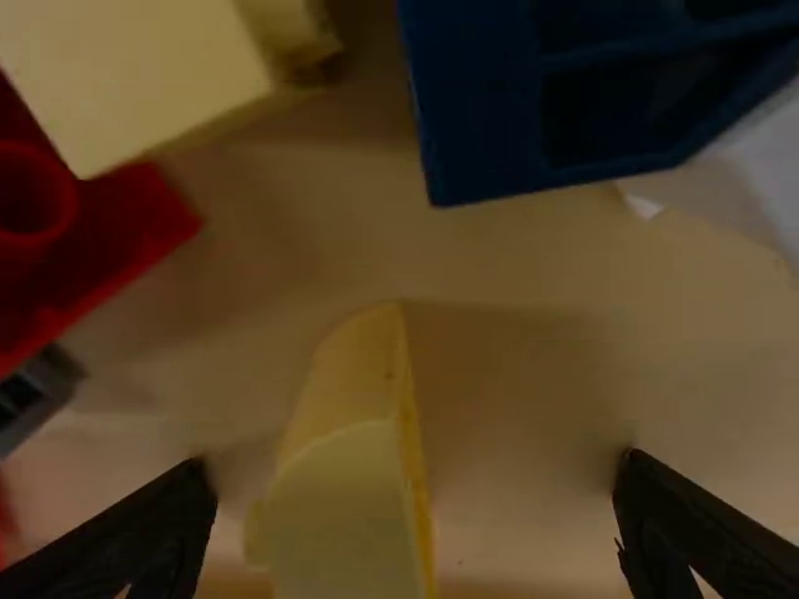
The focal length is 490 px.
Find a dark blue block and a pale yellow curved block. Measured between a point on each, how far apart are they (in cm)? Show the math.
Dark blue block: pixel (499, 112), depth ≈ 3.6 cm
Pale yellow curved block: pixel (351, 501), depth ≈ 5.5 cm
Difference in the image plane ≈ 3.9 cm
Depth difference = 5.5 − 3.6 = 1.9 cm
Distance = √(difference in the image plane² + depth difference²) = √(3.9² + 1.9²) = 4.3 cm
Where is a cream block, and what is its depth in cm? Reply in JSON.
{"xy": [139, 75], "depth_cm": 3.8}
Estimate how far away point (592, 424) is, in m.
0.090
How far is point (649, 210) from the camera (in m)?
0.069
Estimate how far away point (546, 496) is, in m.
0.097
